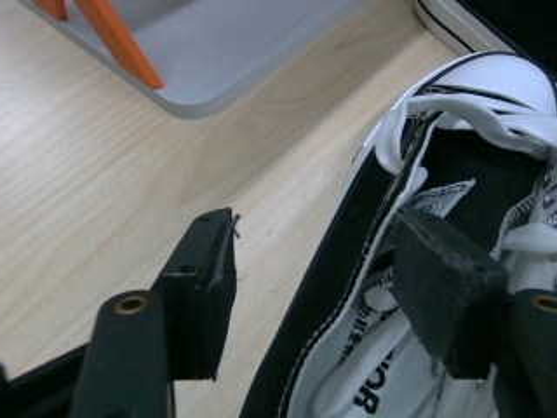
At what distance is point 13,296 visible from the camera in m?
0.178

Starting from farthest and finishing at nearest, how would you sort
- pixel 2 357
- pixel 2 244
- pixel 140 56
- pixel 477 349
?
pixel 140 56 → pixel 2 244 → pixel 2 357 → pixel 477 349

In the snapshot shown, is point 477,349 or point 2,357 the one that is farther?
point 2,357

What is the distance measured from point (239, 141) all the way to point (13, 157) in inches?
5.16

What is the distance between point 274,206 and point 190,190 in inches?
1.85

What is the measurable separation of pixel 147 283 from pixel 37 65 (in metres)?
0.187

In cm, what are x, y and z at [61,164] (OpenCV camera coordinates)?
(-12.4, -2.5, 21.7)

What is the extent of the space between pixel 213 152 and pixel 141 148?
0.042 m

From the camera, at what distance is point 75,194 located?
0.207 metres

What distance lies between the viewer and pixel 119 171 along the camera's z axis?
21.4 centimetres

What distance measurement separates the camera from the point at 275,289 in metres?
0.179

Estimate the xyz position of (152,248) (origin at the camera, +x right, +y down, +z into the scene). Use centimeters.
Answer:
(-6.3, 2.0, 19.0)

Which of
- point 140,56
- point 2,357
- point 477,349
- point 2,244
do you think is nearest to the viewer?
point 477,349

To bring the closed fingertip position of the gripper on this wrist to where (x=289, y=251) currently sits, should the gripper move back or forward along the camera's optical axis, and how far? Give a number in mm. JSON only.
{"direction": "forward", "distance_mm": 76}

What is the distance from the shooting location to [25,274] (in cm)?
18.4

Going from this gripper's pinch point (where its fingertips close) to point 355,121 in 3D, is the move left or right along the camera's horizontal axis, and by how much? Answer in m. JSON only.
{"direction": "right", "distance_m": 0.036}

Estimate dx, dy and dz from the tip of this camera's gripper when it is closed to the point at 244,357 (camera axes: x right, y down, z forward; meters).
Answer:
(-0.026, 0.057, 0.050)

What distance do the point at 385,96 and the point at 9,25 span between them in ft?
0.926

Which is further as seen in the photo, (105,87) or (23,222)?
(105,87)

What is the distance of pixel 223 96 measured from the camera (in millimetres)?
235

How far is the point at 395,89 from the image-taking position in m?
0.247

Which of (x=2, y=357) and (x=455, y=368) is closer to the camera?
(x=455, y=368)

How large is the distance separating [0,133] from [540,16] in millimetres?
332

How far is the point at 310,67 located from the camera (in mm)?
258

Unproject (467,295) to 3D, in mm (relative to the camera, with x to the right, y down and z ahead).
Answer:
(34, 16, 67)

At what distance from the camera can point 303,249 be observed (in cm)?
19.0

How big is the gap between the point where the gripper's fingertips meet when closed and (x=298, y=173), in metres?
0.104
